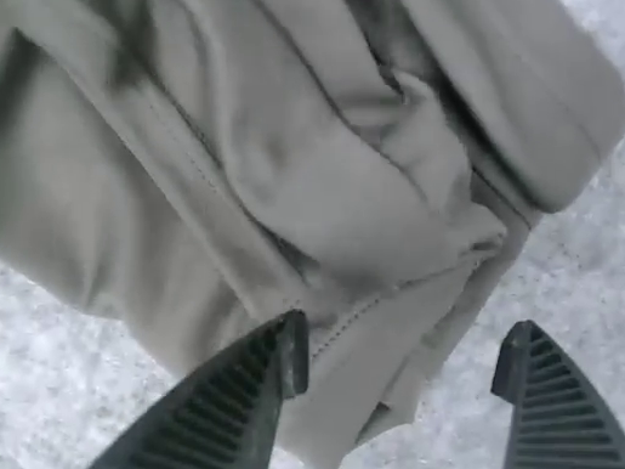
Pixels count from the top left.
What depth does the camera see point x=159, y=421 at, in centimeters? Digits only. 9.2
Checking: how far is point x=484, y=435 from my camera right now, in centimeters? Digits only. 19.8
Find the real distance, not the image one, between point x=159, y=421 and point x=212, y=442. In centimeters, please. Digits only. 1.0
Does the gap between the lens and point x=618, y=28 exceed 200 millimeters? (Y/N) N.
